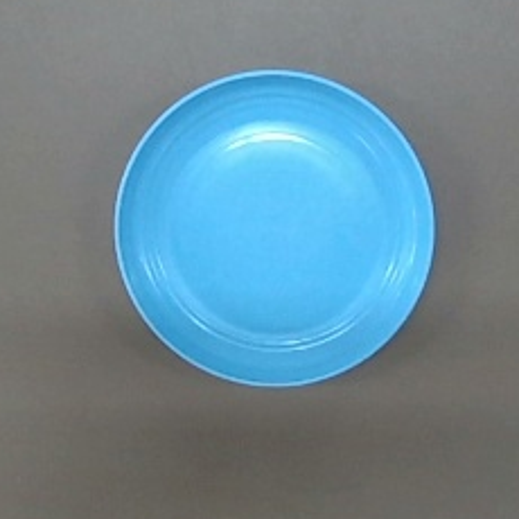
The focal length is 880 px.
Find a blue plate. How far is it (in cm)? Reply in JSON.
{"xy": [276, 229], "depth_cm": 56.1}
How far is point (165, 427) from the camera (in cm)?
58.6
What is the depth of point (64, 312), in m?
0.579
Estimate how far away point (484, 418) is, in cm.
57.6
